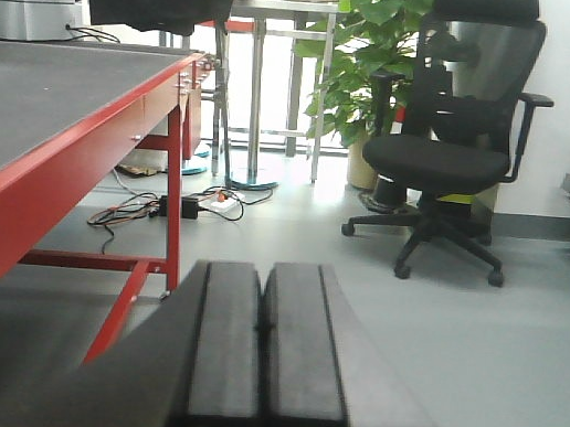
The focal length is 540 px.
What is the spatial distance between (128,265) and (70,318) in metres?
0.236

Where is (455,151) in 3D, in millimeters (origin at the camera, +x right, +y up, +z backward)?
(661, 242, -2168)

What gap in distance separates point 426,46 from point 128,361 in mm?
2483

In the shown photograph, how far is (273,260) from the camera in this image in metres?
2.163

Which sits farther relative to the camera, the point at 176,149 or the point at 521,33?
the point at 521,33

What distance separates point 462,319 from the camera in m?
1.878

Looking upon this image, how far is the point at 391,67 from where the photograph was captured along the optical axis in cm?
255.8

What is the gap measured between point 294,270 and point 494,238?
2604 millimetres

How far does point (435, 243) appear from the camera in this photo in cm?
245.3

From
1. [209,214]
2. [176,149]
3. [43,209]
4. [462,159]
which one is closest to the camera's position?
[43,209]

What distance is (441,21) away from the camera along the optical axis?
7.645 ft

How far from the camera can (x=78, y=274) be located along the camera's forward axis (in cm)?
192.8

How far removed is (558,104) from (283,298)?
2.544 m

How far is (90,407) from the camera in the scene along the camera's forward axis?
70 mm

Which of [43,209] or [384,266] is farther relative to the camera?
[384,266]

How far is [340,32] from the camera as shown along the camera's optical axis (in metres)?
2.648

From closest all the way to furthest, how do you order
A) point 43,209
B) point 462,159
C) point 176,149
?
1. point 43,209
2. point 176,149
3. point 462,159

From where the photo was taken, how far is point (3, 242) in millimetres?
580

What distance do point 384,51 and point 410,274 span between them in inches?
43.56

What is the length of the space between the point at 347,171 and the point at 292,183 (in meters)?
0.333

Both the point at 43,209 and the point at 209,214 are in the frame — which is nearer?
the point at 43,209

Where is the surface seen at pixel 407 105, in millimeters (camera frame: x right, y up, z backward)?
(533, 475, -2414)

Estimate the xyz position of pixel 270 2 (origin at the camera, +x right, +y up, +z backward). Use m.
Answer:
(-0.074, 1.074, -2.739)
